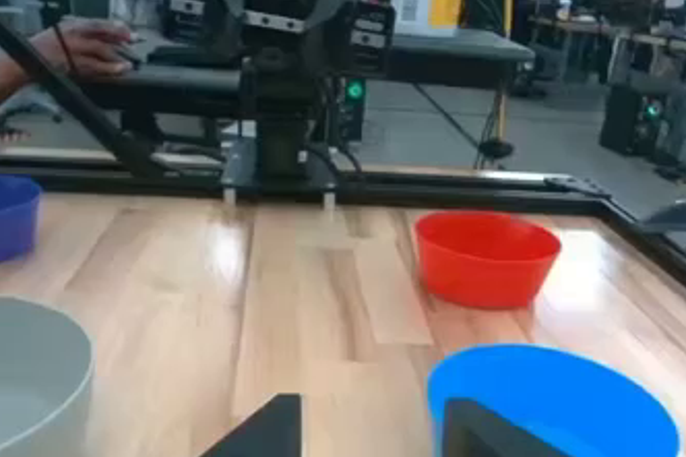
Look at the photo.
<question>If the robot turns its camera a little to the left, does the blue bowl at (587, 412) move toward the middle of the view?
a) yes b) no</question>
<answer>b</answer>
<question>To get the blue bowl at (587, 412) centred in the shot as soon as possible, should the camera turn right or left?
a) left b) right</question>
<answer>b</answer>
